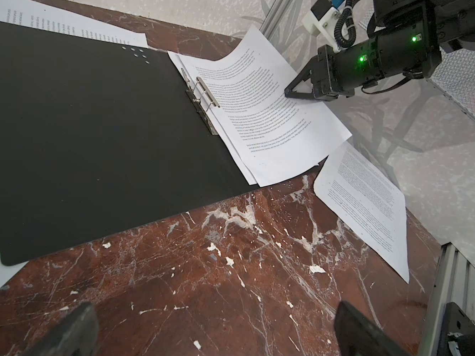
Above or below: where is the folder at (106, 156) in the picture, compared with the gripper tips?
The folder at (106, 156) appears above the gripper tips in the picture.
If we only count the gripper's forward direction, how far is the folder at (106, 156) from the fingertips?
Close to 18.9 cm.
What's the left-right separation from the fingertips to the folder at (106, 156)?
Approximately 11.8 cm to the left.
